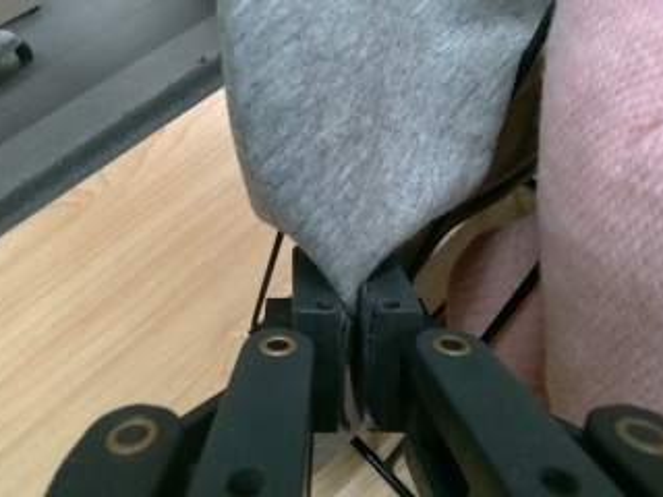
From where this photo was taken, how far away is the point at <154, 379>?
That's 23.1cm.
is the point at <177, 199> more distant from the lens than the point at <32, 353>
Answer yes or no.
yes
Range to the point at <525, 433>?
It's about 5.5cm away.
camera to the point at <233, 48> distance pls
Roughly 7.8cm.
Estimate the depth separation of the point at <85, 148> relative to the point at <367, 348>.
The point at <85, 148> is farther by 108.7cm.
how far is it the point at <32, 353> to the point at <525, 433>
It comes to 27.1cm.
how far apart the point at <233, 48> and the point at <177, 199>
Just about 23.7cm.
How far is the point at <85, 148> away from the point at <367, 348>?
They're about 131.5cm apart.
